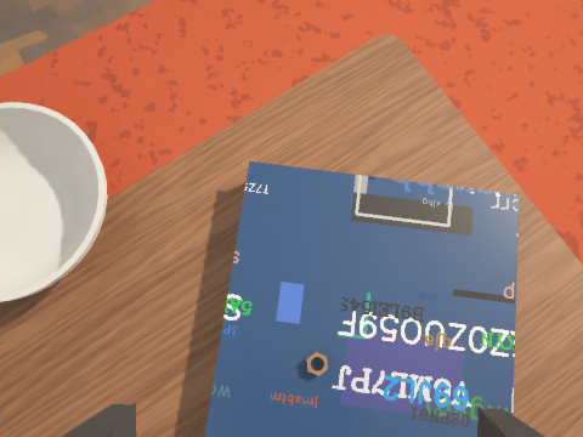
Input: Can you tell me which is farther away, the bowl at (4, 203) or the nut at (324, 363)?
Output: the bowl
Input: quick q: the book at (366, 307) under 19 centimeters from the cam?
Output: no
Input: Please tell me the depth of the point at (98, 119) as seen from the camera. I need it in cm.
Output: ~31.5 centimeters
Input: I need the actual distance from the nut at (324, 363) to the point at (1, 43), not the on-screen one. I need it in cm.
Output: ~113.4 centimeters
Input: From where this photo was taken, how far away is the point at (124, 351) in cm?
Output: ~28.2 centimeters
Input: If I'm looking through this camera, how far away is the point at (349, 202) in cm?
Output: ~27.8 centimeters
